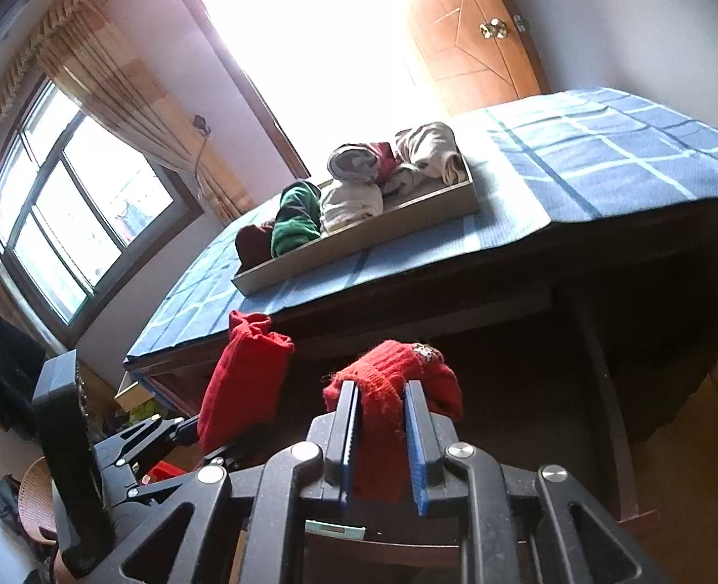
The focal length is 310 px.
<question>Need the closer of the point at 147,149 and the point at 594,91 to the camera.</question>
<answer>point at 594,91</answer>
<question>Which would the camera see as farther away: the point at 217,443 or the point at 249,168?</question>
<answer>point at 249,168</answer>
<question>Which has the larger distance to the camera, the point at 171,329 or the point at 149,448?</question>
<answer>point at 171,329</answer>
